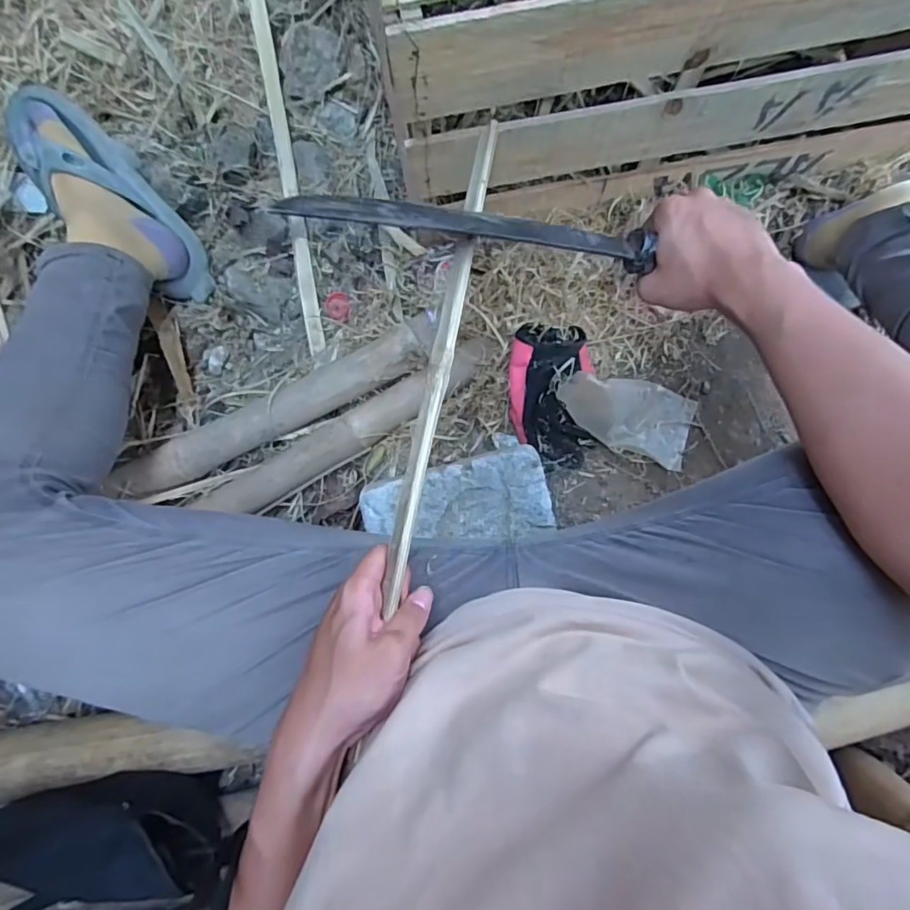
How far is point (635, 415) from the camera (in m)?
0.64
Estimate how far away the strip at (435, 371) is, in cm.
41.4
